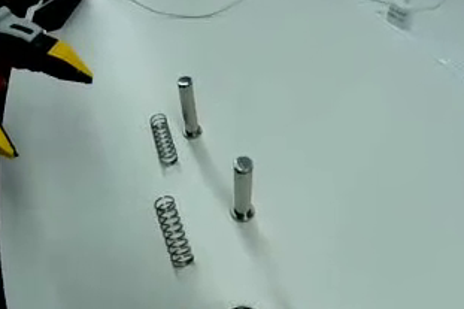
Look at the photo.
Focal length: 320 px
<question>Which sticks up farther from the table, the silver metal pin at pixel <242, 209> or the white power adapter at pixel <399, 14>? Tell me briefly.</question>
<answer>The silver metal pin is taller.</answer>
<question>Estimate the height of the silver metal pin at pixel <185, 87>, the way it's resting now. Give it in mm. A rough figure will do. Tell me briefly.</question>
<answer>Its top is 59 mm up.</answer>
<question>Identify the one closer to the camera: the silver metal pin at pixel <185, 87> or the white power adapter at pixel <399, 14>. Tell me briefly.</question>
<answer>The silver metal pin is in front.</answer>
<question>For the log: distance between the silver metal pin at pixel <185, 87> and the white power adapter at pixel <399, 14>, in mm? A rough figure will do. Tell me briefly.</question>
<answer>385 mm</answer>
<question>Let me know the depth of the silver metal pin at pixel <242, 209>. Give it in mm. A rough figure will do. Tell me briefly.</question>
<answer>It's 218 mm away.</answer>
